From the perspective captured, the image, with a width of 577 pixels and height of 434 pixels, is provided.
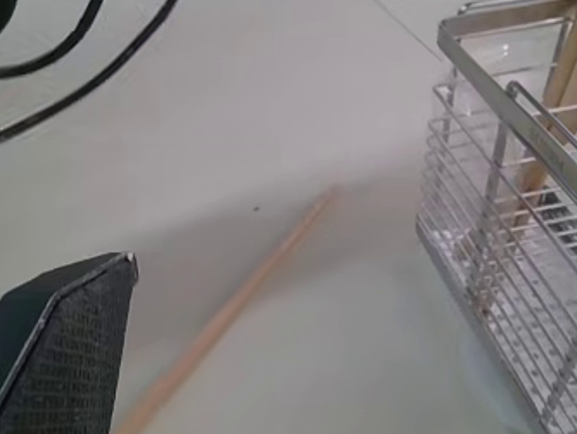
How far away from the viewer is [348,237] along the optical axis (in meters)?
0.40

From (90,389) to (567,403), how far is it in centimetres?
26.9

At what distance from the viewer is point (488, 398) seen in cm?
31.7

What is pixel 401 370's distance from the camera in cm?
33.0

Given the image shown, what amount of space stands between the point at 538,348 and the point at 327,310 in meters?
0.10

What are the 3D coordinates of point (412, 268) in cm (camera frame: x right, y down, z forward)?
(6.8, 2.9, 38.0)

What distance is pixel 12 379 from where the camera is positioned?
64 mm

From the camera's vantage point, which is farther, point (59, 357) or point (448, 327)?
point (448, 327)

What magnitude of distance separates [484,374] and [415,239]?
0.10m

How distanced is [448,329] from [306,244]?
0.313ft

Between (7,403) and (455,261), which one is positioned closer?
(7,403)

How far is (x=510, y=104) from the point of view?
263mm

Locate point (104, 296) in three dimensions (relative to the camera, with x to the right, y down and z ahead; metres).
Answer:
(-0.024, 0.010, 0.087)

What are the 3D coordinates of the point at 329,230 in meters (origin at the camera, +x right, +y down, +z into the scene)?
(0.024, 0.008, 0.405)

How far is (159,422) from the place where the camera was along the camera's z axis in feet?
1.02

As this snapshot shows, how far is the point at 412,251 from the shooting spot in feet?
1.28

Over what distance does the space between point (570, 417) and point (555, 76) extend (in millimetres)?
149

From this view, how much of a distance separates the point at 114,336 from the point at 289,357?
9.95 inches

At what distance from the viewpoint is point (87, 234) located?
0.41 meters

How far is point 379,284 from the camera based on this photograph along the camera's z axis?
14.66 inches
